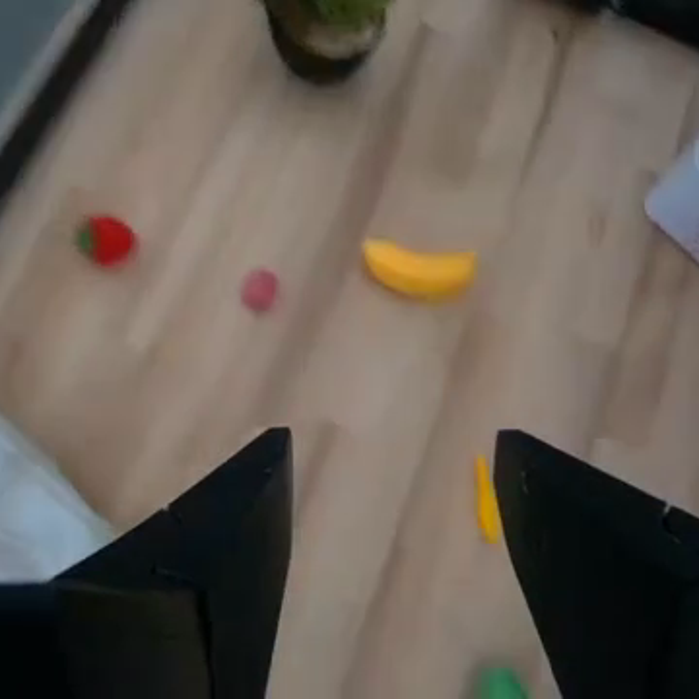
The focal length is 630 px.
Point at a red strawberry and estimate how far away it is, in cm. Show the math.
Pixel: (107, 235)
Edge pixels: (87, 220), (124, 257)
Span in pixels = √((124 - 87)² + (257 - 220)²) = 52 px
True span ≈ 3.8 cm
Distance = focal length × true span / span in pixels = 630 × 3.8 / 52 = 46.0 cm
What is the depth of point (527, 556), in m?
0.093
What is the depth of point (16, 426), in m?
0.461
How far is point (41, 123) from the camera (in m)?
0.515
